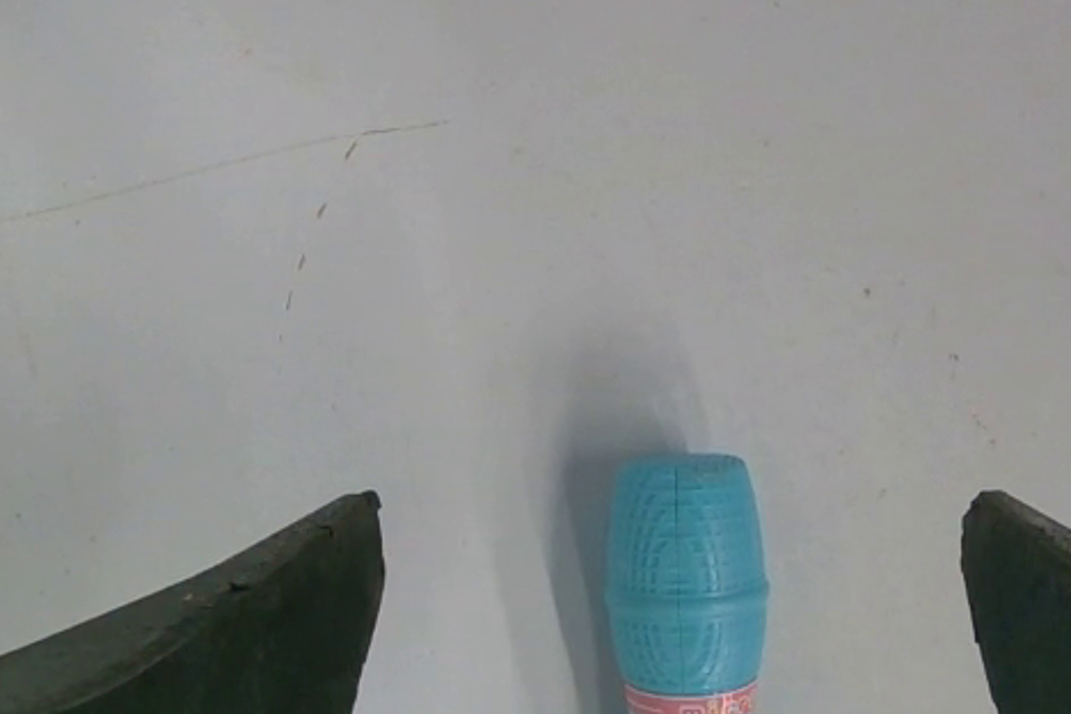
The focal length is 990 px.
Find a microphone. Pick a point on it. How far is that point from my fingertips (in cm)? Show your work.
Where the fingertips would meet: at (671, 519), depth ≈ 14.9 cm
Microphone: at (685, 534), depth ≈ 25.6 cm
Ahead = object depth - fingertip depth = 25.6 - 14.9 = 10.7 cm
Right of the fingertips ≈ 0.2 cm
Down from the fingertips ≈ 1.8 cm
Distance = √(ahead² + right² + down²) = √(10.7² + 0.2² + 1.8²) = 10.9 cm
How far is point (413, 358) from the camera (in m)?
0.278
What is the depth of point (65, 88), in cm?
25.6
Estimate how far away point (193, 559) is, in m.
0.261
